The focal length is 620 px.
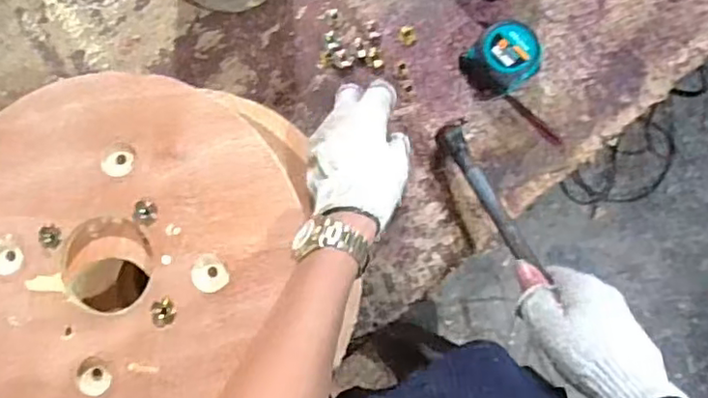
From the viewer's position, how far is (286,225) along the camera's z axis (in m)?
0.48

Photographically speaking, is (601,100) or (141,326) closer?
(141,326)

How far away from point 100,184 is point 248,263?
0.14 m

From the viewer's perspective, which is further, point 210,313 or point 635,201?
point 635,201

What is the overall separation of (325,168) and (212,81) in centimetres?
21.2

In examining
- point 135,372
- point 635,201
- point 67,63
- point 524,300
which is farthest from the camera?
point 635,201

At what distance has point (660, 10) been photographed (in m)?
0.64

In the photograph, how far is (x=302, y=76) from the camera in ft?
2.07

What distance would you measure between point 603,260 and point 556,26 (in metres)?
0.81

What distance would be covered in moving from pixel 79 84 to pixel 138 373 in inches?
9.38

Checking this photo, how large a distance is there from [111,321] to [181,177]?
125 millimetres

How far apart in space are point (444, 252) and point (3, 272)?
39.5 centimetres

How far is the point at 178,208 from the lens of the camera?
0.49 meters

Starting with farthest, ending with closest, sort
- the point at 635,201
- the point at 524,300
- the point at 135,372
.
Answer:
the point at 635,201
the point at 524,300
the point at 135,372

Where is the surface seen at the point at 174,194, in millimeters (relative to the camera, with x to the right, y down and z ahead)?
(-146, -4, 488)

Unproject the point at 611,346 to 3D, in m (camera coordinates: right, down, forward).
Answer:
(0.182, 0.105, 0.479)

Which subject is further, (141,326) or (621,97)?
(621,97)

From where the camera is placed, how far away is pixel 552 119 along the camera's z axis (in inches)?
24.76

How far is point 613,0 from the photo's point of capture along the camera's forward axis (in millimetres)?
636

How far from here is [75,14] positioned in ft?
2.07

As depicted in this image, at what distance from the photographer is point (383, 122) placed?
0.51 metres

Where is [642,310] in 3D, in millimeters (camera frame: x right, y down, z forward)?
(564, 218, 1324)

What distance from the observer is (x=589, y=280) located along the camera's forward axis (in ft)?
1.71
